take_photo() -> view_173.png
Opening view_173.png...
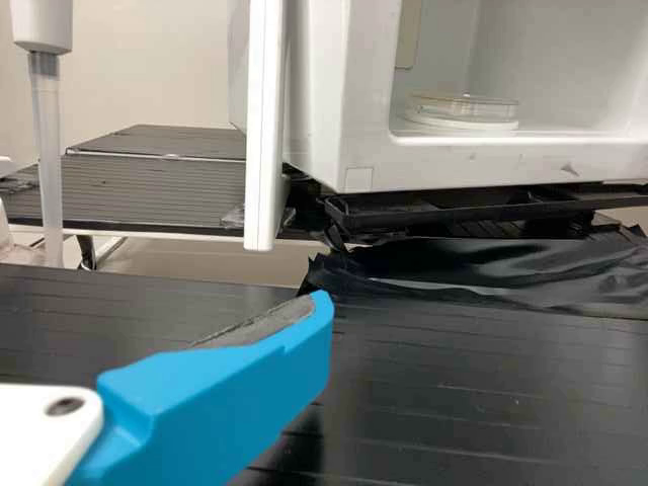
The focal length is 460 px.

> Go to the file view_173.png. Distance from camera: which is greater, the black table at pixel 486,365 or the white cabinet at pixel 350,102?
the white cabinet
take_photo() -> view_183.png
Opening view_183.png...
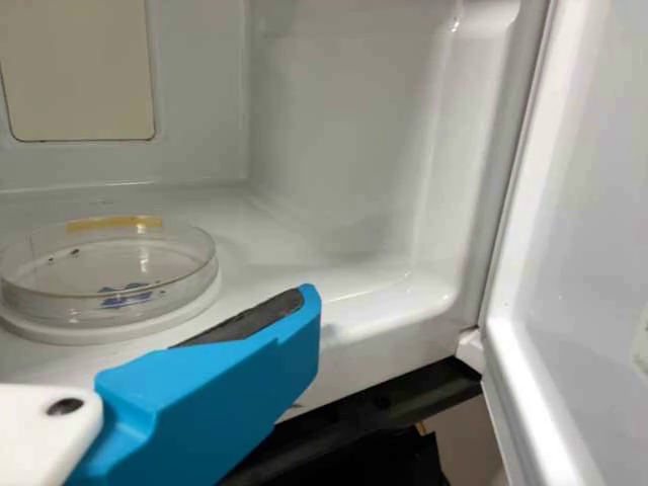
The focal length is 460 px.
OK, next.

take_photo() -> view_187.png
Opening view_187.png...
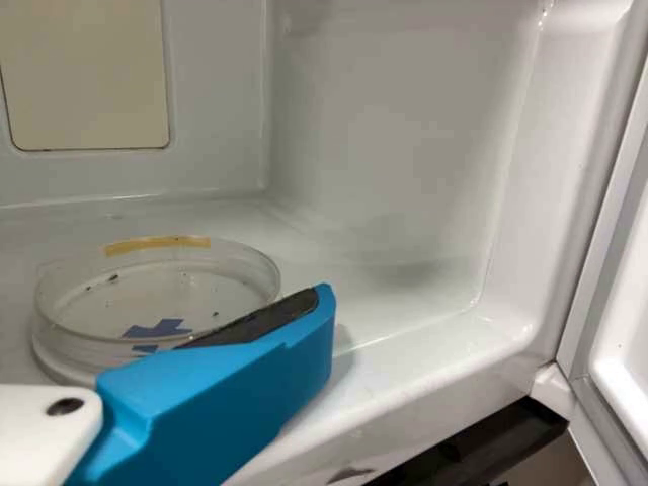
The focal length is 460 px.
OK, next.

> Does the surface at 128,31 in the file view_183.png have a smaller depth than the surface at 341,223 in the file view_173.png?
no
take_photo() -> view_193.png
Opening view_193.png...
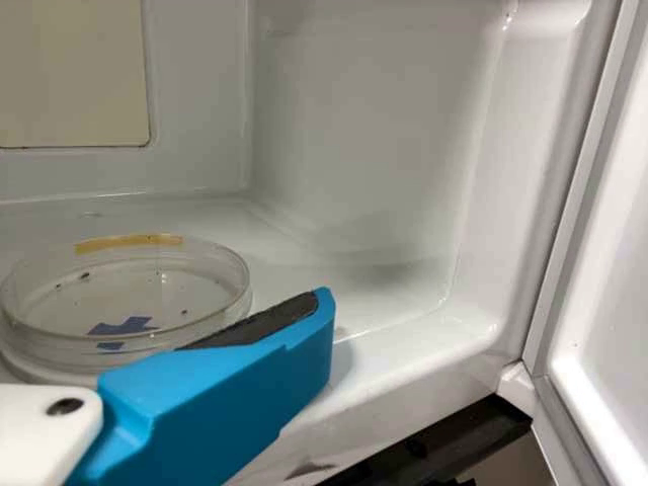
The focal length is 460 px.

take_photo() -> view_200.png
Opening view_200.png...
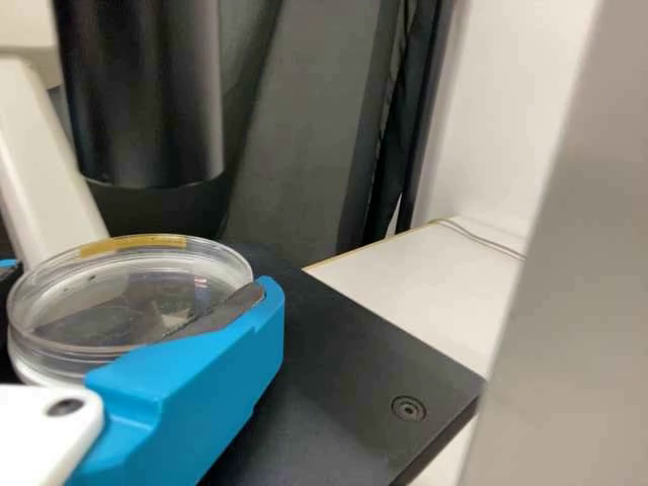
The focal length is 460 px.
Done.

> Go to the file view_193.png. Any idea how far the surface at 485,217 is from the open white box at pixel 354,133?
10.3 centimeters
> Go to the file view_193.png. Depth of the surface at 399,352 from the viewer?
19.7 centimeters
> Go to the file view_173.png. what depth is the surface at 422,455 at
16.1 centimeters
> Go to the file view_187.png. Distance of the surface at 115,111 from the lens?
32.4 centimeters
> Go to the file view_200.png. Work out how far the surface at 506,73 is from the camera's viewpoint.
58.9 centimeters
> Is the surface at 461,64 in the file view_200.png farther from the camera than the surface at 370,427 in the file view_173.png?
yes
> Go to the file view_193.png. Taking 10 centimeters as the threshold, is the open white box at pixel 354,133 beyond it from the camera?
yes
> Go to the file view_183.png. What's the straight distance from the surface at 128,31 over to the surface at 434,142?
25.4 centimeters
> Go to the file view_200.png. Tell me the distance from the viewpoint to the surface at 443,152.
68.4 centimeters
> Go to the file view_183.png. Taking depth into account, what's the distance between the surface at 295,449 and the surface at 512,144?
16.9 centimeters
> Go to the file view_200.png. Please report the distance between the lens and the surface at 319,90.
67.0 centimeters
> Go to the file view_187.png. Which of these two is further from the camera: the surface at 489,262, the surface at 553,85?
the surface at 489,262
